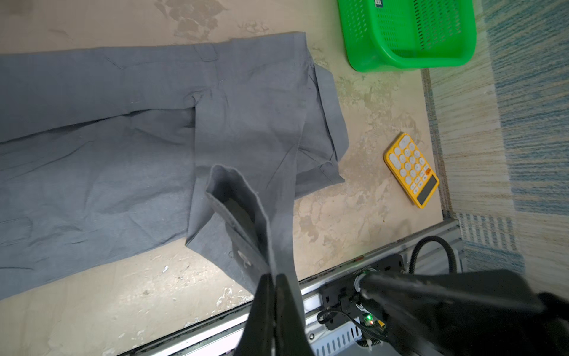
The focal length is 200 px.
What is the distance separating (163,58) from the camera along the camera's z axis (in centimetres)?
27.7

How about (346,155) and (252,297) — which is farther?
(346,155)

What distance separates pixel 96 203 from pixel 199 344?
229 millimetres

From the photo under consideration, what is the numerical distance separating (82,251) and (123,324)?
0.339 feet

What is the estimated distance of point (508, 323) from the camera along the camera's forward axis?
4.18 inches

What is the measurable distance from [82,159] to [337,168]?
1.202 feet

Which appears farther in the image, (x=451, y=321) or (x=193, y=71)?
(x=193, y=71)

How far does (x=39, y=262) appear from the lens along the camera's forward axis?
0.717 ft

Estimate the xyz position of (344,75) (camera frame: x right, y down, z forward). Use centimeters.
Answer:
(14.2, -17.9, 39.6)

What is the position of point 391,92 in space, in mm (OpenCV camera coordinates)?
(260, -162, 435)

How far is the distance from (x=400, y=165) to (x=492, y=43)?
0.906 feet

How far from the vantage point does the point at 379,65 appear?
0.361 m

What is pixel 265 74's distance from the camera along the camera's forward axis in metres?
0.324

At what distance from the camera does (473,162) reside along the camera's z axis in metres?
0.445

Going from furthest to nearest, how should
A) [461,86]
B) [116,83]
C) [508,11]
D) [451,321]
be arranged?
[461,86] → [508,11] → [116,83] → [451,321]

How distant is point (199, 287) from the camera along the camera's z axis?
0.288 m

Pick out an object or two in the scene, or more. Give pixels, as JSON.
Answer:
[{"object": "sleeve", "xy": [261, 221]}]

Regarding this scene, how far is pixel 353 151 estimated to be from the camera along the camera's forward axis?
394 millimetres
